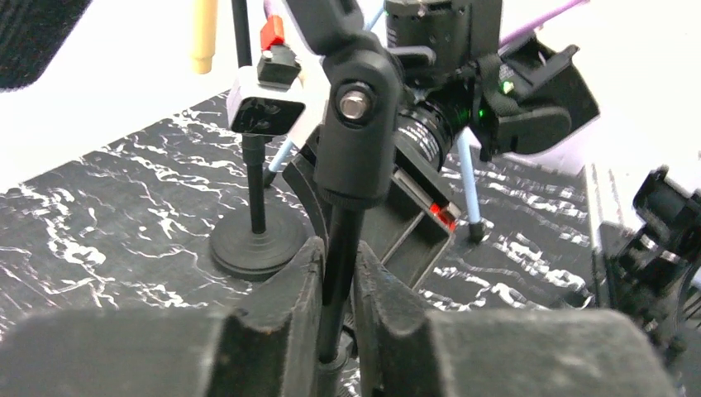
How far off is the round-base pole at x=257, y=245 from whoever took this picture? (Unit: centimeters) 39.9 centimetres
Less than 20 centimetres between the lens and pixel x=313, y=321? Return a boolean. true
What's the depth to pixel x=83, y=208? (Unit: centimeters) 43.9 centimetres
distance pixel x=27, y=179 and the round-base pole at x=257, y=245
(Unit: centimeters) 34.4 centimetres
